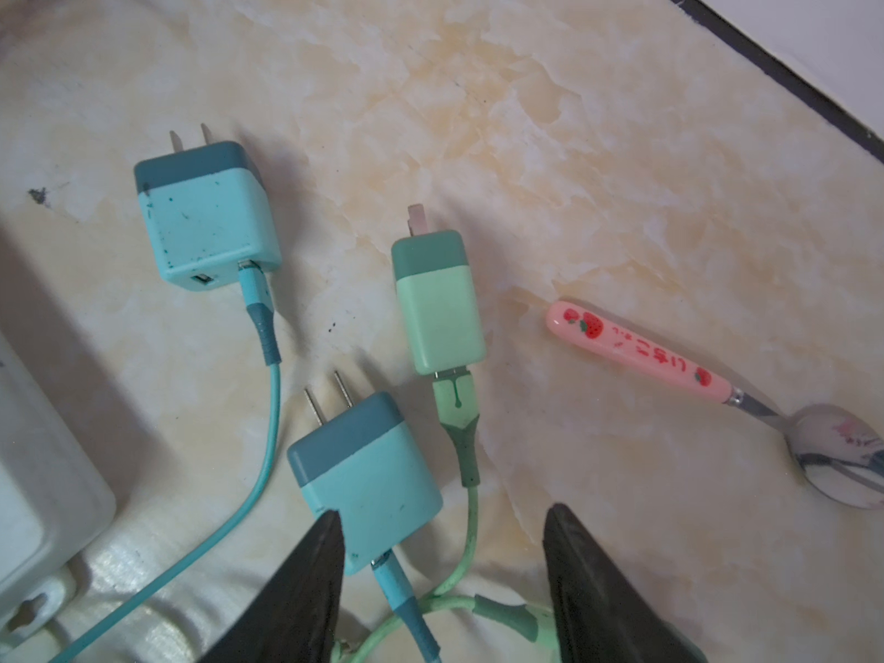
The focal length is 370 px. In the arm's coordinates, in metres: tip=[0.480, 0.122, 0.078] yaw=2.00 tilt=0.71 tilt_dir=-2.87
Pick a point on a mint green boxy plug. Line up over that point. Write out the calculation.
Mint green boxy plug: at (430, 263)
Where the gripper would land: (432, 498)
Error right in the picture ≈ -0.003 m
Error up in the picture ≈ 0.074 m
Picture right, in the arm's axes = (cos(yaw), sin(yaw)) = (cos(2.00), sin(2.00)) = (-0.416, 0.909)
Picture up, in the arm's axes = (-sin(yaw), cos(yaw)) = (-0.909, -0.416)
Move = error right × picture right + error up × picture up = -0.003 × (-0.416, 0.909) + 0.074 × (-0.909, -0.416) = (-0.066, -0.034) m
Target = tip + move = (0.480, 0.122) + (-0.066, -0.034) = (0.414, 0.088) m
Distance to move = √((-0.066)² + (-0.034)²) = 0.074 m
Lined up already (within 0.02 m)? 0.074 ≥ 0.02, so no
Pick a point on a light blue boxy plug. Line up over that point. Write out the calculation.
Light blue boxy plug: at (201, 194)
Where the gripper would land: (432, 498)
Error right in the picture ≈ -0.089 m
Error up in the picture ≈ 0.101 m
Picture right, in the arm's axes = (cos(yaw), sin(yaw)) = (cos(2.00), sin(2.00)) = (-0.416, 0.909)
Picture up, in the arm's axes = (-sin(yaw), cos(yaw)) = (-0.909, -0.416)
Move = error right × picture right + error up × picture up = -0.089 × (-0.416, 0.909) + 0.101 × (-0.909, -0.416) = (-0.055, -0.123) m
Target = tip + move = (0.480, 0.122) + (-0.055, -0.123) = (0.425, -0.001) m
Distance to move = √((-0.055)² + (-0.123)²) = 0.135 m
Lined up already (within 0.02 m)? 0.135 ≥ 0.02, so no
